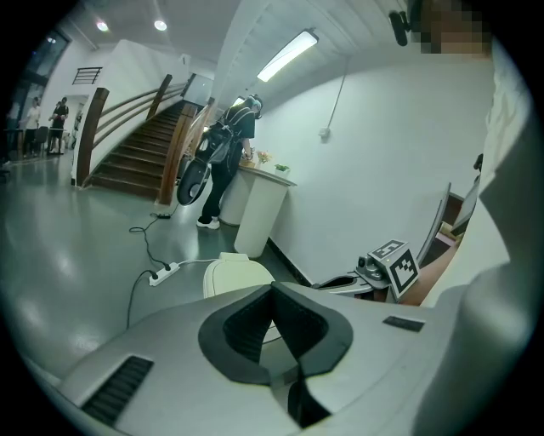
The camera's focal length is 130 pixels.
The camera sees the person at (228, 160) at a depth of 1.110 m.
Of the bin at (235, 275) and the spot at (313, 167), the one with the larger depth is the spot at (313, 167).
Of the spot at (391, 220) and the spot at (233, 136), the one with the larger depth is the spot at (233, 136).
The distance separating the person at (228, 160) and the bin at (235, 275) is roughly 1.075 m.
